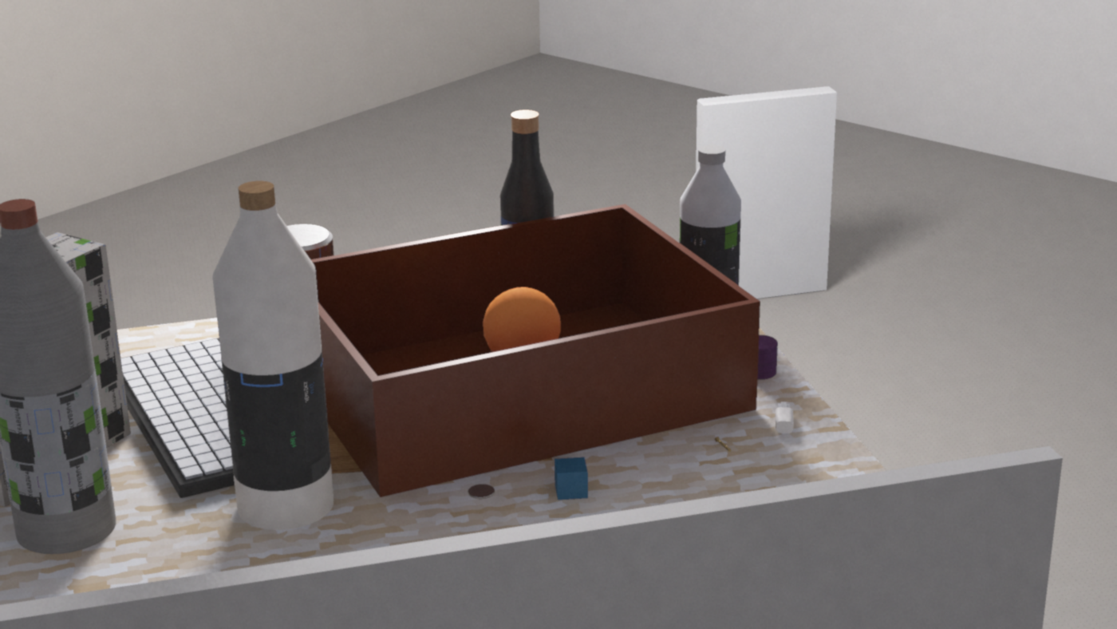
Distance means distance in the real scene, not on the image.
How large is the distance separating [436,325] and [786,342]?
2.183 meters

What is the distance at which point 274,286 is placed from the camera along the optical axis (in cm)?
146.5

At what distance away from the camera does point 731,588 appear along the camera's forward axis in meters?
1.304

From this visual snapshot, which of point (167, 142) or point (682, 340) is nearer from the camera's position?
point (682, 340)

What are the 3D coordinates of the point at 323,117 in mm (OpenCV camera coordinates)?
(-743, -622, 5494)

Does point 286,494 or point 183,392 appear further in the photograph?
point 183,392

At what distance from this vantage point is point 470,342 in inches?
74.85

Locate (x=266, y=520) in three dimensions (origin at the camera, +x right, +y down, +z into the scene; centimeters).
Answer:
(-26.1, 18.5, 155.6)

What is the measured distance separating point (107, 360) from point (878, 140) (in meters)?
3.907

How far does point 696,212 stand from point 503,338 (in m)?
0.318

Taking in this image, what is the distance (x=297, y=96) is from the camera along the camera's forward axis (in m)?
5.388

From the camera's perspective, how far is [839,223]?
4.658 meters

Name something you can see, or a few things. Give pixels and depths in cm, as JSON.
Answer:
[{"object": "bottle", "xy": [49, 395], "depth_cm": 146.7}, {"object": "plug", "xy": [784, 418], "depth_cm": 170.6}]

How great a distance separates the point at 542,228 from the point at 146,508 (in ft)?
1.810

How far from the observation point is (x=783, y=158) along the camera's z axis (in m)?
4.071

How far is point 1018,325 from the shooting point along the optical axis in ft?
13.288

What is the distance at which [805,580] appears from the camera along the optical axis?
1319mm
